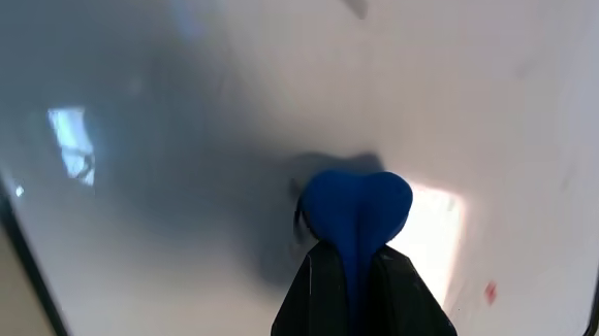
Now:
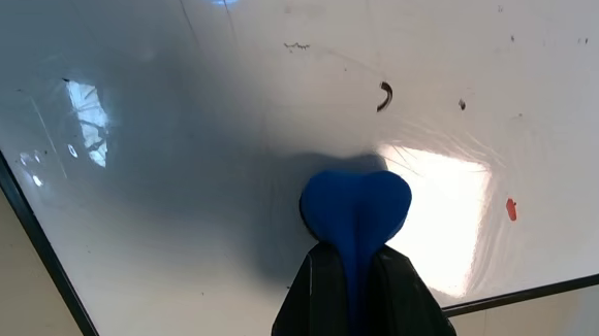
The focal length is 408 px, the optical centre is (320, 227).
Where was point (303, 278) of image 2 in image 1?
on the gripper
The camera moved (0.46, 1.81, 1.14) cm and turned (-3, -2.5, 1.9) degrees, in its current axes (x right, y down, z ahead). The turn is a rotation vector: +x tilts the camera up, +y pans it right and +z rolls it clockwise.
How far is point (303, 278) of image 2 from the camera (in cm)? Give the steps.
Match in image 1: it moves with the camera, so can't triangulate
Estimated depth ≈ 9.8 cm
